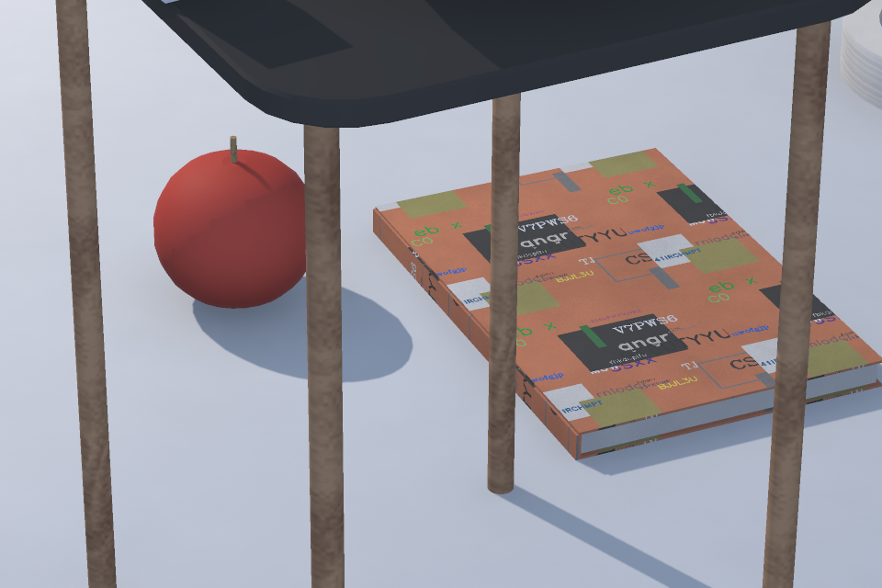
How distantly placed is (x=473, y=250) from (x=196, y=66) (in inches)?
8.59

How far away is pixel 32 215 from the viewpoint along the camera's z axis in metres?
1.384

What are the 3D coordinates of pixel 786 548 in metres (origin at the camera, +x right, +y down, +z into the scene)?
(0.103, 0.076, 1.034)

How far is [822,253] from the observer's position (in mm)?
1360

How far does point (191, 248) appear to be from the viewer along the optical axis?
1.289 m

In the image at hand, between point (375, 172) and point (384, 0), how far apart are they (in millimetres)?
500

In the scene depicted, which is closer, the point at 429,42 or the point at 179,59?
the point at 429,42

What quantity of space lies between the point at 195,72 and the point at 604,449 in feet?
1.134

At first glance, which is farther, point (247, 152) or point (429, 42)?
point (247, 152)

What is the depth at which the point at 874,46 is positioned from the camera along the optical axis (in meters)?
1.467

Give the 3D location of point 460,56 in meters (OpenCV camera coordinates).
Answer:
(0.005, -0.061, 0.889)

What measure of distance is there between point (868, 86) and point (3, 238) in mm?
375

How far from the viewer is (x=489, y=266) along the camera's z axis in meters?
1.327

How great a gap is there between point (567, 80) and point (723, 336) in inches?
15.81

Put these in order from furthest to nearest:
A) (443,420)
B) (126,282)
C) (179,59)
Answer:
(179,59)
(126,282)
(443,420)

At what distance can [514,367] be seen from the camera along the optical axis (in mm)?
1187

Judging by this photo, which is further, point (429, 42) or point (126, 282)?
point (126, 282)

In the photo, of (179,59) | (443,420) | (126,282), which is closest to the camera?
(443,420)

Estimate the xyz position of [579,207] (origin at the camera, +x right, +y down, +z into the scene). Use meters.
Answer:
(0.055, -0.034, 1.368)

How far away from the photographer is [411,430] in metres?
1.246

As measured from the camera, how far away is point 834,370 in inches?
49.65

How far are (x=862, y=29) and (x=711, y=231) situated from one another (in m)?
0.173

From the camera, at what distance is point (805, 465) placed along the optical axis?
122.7 centimetres
